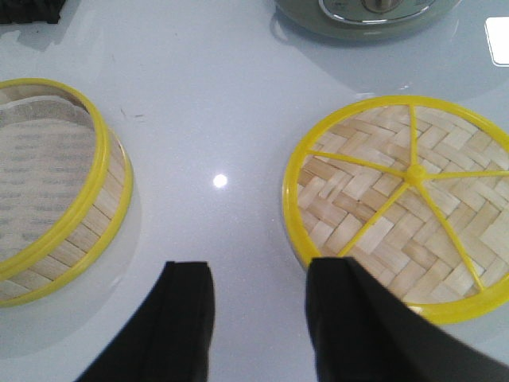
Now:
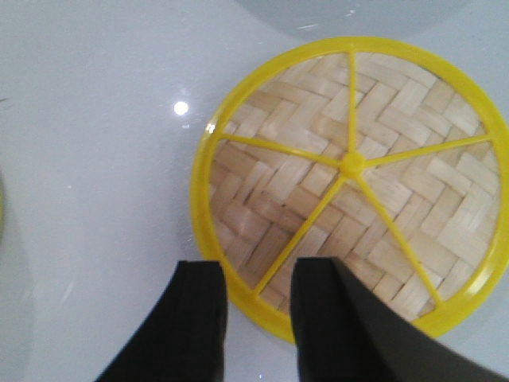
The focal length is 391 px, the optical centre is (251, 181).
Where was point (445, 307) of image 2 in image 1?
[486, 293]
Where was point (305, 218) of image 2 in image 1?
[375, 210]
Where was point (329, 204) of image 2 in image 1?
[395, 202]
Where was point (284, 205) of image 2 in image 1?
[359, 201]
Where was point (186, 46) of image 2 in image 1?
[281, 93]
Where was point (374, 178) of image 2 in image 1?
[430, 188]
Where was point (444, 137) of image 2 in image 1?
[484, 167]
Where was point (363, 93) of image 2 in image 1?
[421, 131]
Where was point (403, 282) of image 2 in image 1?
[453, 268]
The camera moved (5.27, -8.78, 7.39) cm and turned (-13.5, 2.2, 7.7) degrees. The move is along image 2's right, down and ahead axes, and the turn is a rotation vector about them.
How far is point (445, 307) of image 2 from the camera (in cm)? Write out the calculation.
Same point in image 1: (486, 293)
Lens distortion: small
With the camera's turn undone = (486, 293) rotated by (13.5, -2.2, -7.7) degrees = (466, 167)
Shift in y = 167 − 307 = -140 px
Pixels from centre = 167 − 181 = -14 px
Depth = (focal length × move down − pixels from centre × move ahead) / shift = (391 × (-8.78) − (-14) × 7.39) / (-140) = (-3432.98 − (-103.46)) / (-140) = -3329.52 / (-140) = 23.8 cm
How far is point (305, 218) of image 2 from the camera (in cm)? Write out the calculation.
Same point in image 1: (375, 210)
Lens distortion: small
With the camera's turn undone = (375, 210) rotated by (13.5, -2.2, -7.7) degrees = (357, 102)
Shift in y = 102 − 218 = -116 px
Pixels from centre = 102 − 181 = -79 px
Depth = (focal length × move down − pixels from centre × move ahead) / shift = (391 × (-8.78) − (-79) × 7.39) / (-116) = (-3432.98 − (-583.81)) / (-116) = -2849.17 / (-116) = 24.6 cm
